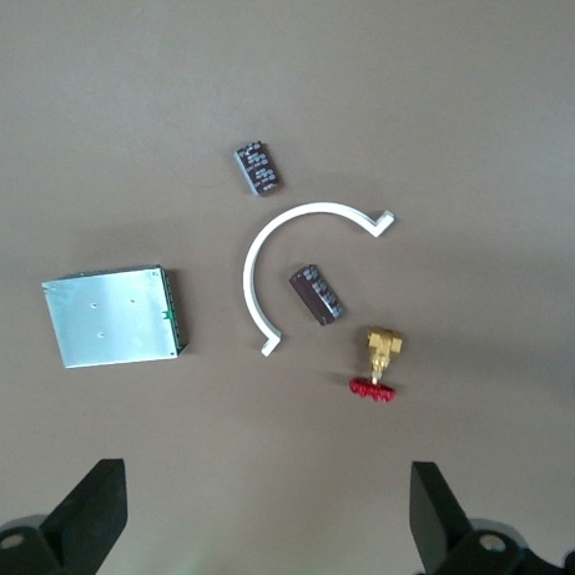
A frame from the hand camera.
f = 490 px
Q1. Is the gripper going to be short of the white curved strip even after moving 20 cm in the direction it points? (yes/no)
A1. yes

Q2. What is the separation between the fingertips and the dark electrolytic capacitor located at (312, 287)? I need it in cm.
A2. approx. 34.6 cm

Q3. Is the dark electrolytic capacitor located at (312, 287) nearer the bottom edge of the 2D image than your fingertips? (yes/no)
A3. no

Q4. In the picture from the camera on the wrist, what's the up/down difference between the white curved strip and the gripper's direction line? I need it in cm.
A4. up by 11.1 cm

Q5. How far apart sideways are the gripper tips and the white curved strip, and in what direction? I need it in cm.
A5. right by 8.5 cm

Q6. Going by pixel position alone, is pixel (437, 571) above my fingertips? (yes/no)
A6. no

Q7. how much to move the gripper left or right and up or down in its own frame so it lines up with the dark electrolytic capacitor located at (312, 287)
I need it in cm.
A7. right by 2.4 cm, up by 5.0 cm

